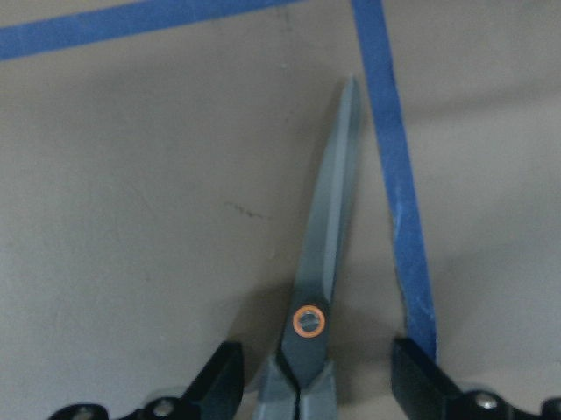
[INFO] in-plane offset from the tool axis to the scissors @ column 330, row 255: 0.4 cm right, 4.5 cm up
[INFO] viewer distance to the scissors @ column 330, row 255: 13.9 cm
